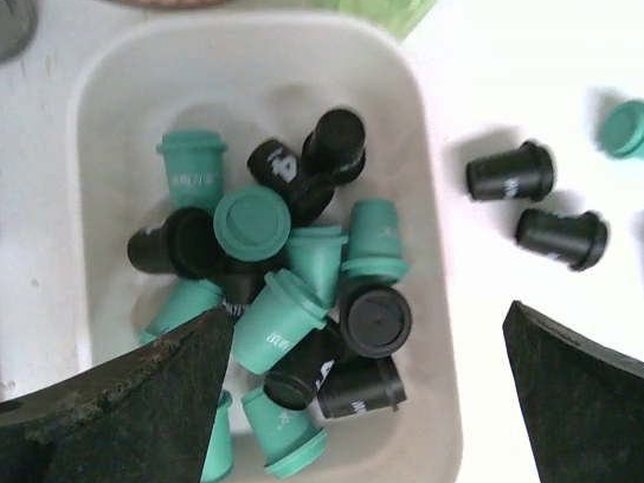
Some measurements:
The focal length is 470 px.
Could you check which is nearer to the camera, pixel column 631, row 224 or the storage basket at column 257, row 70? Going with the storage basket at column 257, row 70.
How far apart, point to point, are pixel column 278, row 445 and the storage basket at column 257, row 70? Best guess: 0.192m.
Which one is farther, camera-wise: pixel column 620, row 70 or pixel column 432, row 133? I'd go with pixel column 620, row 70.
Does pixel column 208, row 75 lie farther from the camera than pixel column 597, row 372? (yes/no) yes
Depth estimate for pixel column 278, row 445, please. Around 0.224m.
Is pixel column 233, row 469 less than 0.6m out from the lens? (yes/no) yes
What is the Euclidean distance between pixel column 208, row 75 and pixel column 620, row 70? They're about 0.262m apart.
